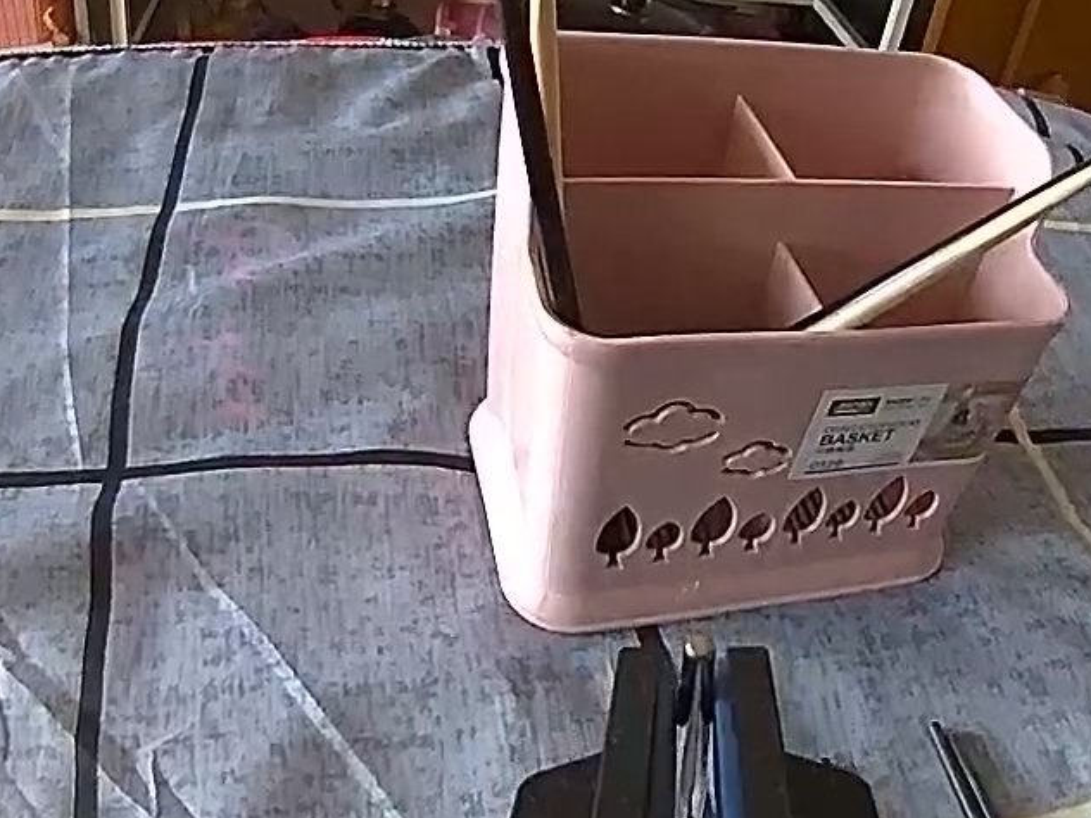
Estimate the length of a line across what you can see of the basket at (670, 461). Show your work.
Real span ≈ 17.0 cm
Edge pixels: (749, 605), (795, 45)
Apparent span = √((795 − 749)² + (605 − 45)²) = 562 px
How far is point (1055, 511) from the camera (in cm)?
37.6
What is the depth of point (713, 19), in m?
1.397
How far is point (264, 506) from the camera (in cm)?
30.7
